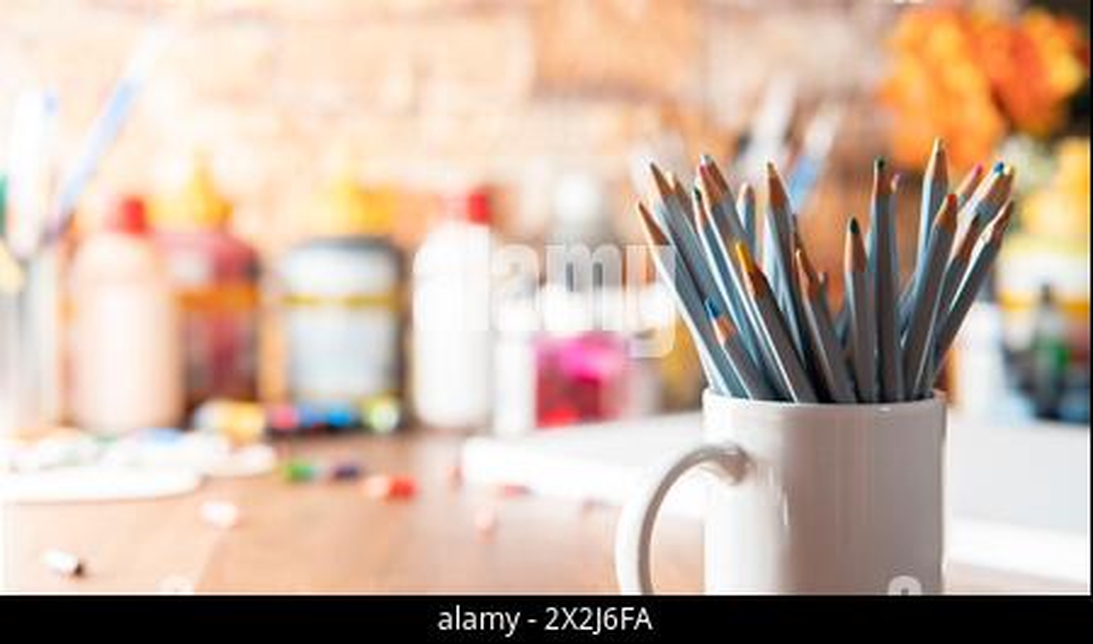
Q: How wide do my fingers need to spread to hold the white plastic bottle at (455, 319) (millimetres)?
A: 48 mm
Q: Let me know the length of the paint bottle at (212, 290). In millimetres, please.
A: 152 mm
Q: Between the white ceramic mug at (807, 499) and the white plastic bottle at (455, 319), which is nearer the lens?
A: the white ceramic mug
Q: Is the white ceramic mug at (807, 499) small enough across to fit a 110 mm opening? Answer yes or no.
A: yes
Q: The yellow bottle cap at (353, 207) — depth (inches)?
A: 58.5 in
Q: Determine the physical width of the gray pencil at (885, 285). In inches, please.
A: 0.3 in
